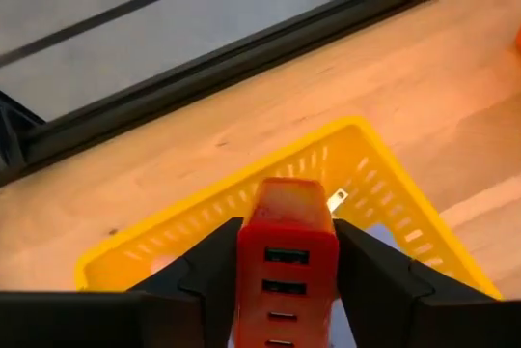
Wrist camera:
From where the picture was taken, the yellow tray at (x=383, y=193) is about 15.6 cm away.
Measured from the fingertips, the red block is 3.2 cm away.
